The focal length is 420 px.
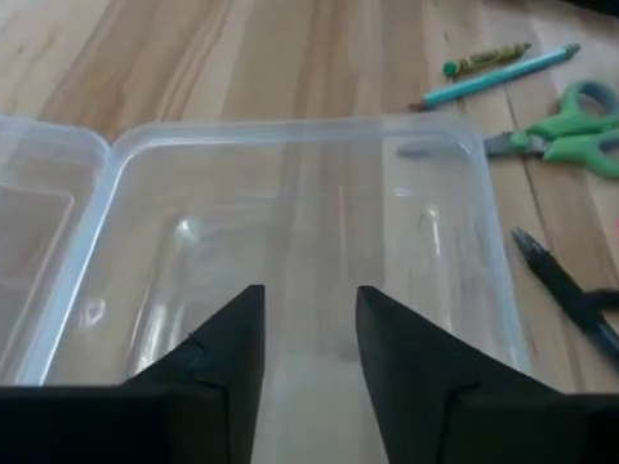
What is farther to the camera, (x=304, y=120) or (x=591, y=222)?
(x=591, y=222)

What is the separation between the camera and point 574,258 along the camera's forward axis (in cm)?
22.7

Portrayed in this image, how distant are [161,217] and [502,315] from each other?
6.22 inches

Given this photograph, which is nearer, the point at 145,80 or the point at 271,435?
the point at 271,435

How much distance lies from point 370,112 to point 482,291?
11.4cm

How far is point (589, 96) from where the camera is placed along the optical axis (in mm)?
309

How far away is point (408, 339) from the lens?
7.6 centimetres

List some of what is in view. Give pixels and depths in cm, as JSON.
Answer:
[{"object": "teal pen", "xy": [495, 74], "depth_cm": 29.0}, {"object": "black pen", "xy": [579, 309], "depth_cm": 20.3}, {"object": "green-handled scissors", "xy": [586, 130], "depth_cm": 27.7}]

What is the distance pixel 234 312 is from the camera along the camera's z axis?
8.6 centimetres

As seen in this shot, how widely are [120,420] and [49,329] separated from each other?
5.18 inches

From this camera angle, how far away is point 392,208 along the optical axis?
20.9cm

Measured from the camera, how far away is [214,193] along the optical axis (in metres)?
0.185

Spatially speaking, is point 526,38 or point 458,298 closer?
point 458,298

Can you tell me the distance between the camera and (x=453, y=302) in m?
0.192

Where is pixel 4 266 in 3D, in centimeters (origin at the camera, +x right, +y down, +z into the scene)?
(-11.3, 1.3, 14.5)

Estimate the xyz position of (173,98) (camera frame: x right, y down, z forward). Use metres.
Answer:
(-0.069, -0.068, 0.207)

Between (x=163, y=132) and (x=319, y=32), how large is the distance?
13.1 cm

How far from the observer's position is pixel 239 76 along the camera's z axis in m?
0.228
